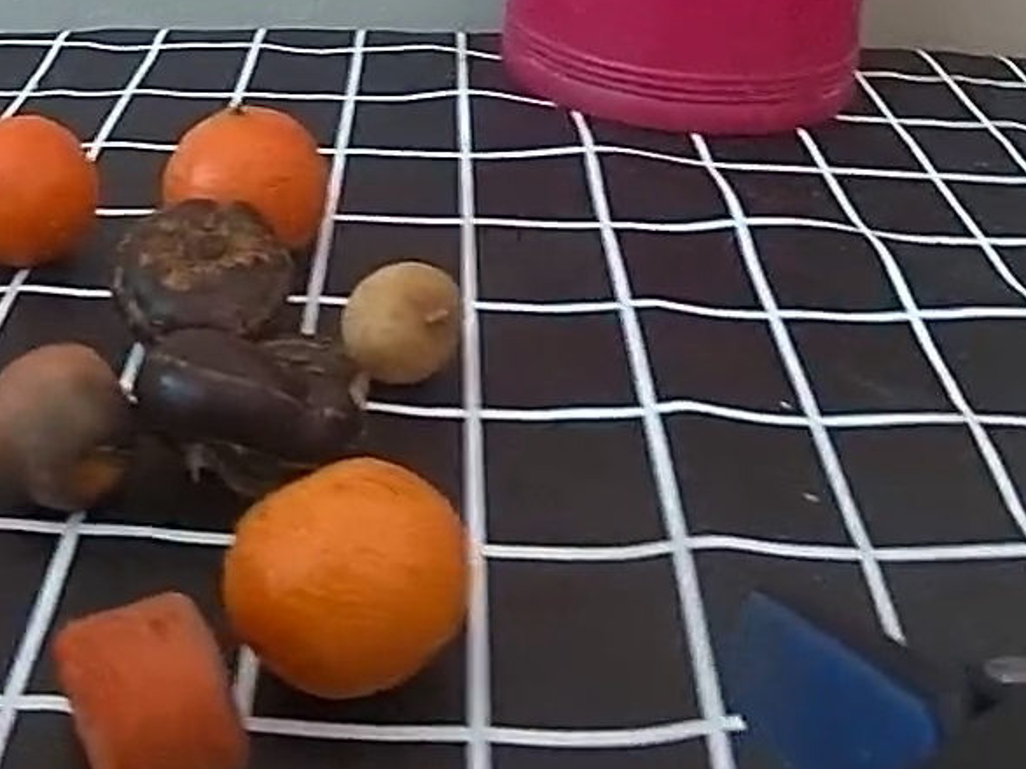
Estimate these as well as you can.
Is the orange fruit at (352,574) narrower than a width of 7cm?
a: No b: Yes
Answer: b: Yes
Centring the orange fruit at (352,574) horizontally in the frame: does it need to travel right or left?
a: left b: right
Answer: b: right
